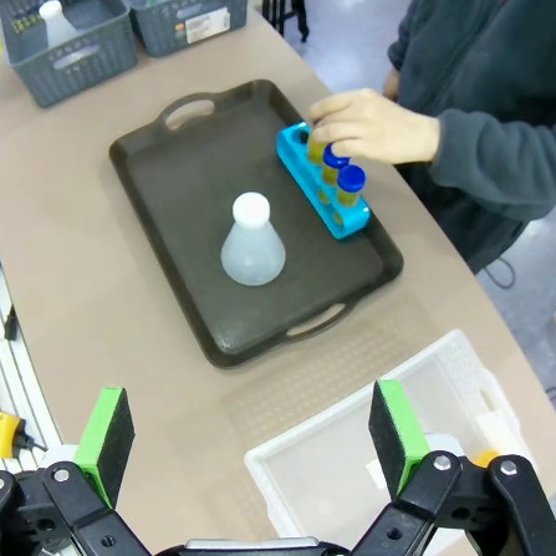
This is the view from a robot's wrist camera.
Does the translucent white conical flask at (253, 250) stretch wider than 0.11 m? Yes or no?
No.
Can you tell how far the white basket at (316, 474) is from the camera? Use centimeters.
Roughly 50.3 cm.
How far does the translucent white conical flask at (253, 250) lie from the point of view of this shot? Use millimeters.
Estimated at 526 mm.
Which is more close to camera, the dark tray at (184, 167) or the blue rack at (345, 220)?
The blue rack is closest.
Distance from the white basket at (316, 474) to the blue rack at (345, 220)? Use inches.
Looks like 12.5 in.
